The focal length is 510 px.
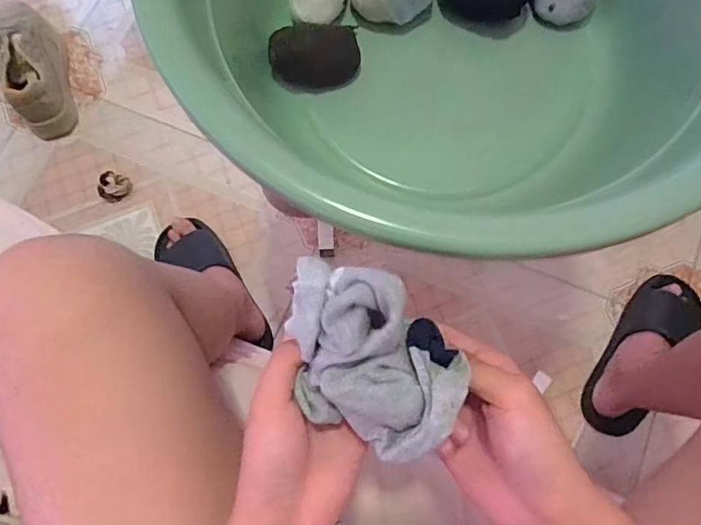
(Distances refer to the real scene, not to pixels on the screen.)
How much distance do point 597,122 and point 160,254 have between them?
0.694 metres

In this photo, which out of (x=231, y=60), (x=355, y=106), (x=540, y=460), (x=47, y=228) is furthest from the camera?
(x=47, y=228)

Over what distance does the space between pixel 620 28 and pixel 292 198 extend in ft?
1.320

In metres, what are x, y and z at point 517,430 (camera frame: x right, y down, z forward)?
(0.091, 0.092, 0.280)

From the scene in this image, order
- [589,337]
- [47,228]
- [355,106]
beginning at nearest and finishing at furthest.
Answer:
[355,106]
[47,228]
[589,337]

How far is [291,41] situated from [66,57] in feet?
2.476

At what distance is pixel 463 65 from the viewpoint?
53.1 cm

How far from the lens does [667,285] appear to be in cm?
86.7

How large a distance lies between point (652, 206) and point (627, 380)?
1.594 feet

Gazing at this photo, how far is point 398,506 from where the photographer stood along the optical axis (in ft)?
1.498

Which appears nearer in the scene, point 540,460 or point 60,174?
point 540,460

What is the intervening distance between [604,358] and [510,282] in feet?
0.629

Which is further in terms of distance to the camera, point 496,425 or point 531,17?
point 531,17

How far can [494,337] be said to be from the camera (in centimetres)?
87.9

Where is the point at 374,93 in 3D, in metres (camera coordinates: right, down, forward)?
(0.025, -0.172, 0.518)

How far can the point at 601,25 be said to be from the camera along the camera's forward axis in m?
0.502

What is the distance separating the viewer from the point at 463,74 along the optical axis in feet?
1.745

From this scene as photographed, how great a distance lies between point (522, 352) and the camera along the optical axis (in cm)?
86.5

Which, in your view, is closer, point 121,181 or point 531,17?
point 531,17

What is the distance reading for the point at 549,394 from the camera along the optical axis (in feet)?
2.760

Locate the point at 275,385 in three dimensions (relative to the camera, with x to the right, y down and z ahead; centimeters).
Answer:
(-4.2, 6.9, 28.9)

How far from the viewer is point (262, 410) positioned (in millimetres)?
283

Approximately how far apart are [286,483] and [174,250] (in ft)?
2.179
